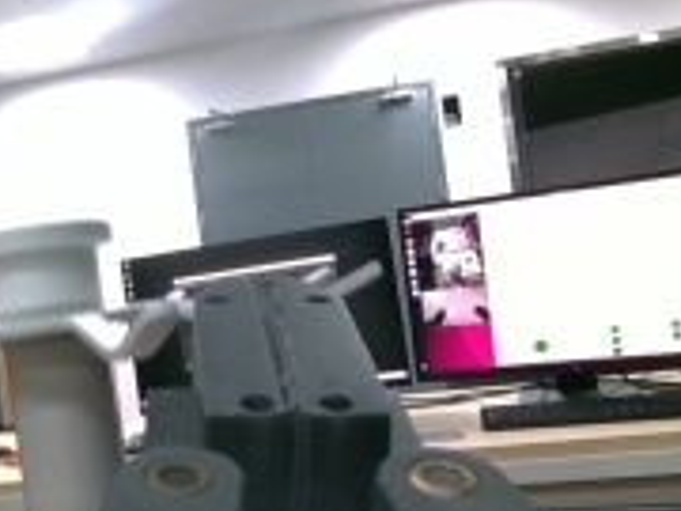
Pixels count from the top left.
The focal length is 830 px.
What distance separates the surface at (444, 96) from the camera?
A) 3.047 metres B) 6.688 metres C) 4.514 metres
C
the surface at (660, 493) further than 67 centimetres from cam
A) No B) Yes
B
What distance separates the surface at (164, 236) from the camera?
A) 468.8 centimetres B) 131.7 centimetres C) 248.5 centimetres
A
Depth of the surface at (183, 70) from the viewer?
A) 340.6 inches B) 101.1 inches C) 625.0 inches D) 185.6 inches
D
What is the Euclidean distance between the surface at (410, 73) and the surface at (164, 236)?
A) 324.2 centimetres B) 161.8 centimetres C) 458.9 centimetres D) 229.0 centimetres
B
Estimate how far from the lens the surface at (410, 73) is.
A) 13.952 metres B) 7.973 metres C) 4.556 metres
C
